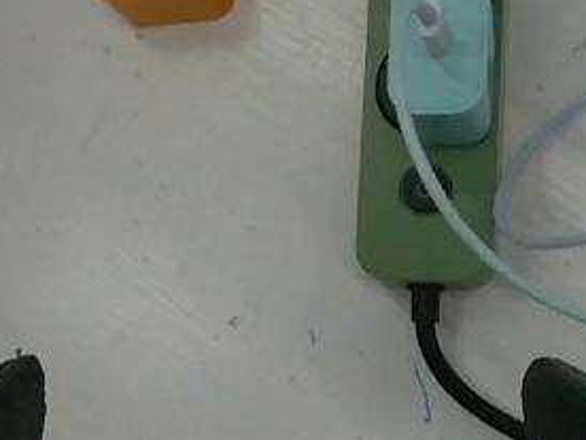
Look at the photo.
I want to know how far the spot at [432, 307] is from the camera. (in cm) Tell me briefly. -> Estimated at 27.8 centimeters.
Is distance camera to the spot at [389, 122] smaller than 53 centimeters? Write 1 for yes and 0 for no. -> 1
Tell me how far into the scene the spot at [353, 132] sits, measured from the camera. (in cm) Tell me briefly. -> The depth is 31.5 centimeters.
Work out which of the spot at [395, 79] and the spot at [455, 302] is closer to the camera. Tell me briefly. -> The spot at [395, 79], by the look of it.
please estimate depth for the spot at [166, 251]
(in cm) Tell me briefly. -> 32.9 centimeters, roughly.
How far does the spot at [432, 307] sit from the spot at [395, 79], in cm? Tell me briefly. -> About 8.2 centimeters, straight-line.
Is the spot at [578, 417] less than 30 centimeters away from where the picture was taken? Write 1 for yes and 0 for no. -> 1
